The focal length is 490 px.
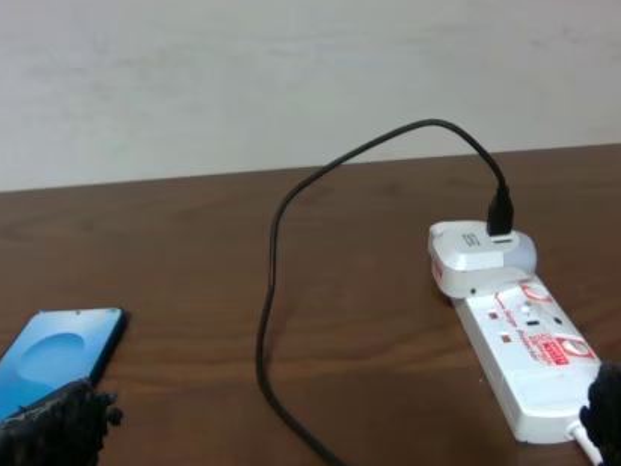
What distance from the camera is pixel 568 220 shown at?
1.466 feet

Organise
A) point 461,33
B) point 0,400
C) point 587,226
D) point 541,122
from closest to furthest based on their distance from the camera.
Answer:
point 0,400
point 587,226
point 461,33
point 541,122

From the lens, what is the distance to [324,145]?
587mm

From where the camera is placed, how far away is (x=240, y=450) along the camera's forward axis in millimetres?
273

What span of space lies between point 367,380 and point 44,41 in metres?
0.490

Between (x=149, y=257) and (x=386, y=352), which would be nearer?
(x=386, y=352)

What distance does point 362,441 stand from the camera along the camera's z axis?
27.1cm

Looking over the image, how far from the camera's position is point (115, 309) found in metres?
0.378

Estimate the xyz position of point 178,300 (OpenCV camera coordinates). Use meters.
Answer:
(-0.106, 0.055, 0.397)

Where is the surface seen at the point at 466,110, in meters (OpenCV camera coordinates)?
(0.183, -0.143, 0.566)

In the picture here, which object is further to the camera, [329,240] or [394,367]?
[329,240]

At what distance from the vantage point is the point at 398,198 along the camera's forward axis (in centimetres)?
51.2

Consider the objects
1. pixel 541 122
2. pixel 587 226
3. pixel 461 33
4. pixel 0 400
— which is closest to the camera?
pixel 0 400

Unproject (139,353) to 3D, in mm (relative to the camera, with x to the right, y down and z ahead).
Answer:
(-121, 86, 349)

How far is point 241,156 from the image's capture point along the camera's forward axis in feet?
1.949

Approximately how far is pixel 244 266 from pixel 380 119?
256mm

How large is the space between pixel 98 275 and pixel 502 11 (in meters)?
0.485

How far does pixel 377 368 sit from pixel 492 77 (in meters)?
0.388

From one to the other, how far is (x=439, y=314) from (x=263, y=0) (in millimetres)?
368

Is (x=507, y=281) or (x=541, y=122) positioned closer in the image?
(x=507, y=281)

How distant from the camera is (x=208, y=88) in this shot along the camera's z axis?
55.4 cm

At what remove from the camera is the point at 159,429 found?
29.1 cm

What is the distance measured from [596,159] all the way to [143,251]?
50.7 centimetres
